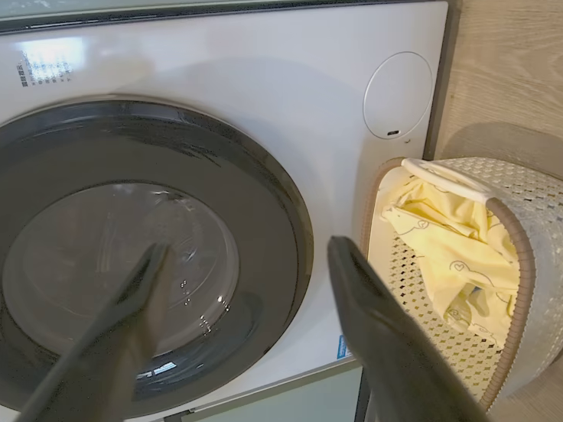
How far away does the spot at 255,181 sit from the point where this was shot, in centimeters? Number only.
42.8
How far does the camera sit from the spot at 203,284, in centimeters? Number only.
53.6
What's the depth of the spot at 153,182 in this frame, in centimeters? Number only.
40.6
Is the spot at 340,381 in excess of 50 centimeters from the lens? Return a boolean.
True
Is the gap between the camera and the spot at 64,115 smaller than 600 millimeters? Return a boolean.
True
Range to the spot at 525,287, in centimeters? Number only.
32.0
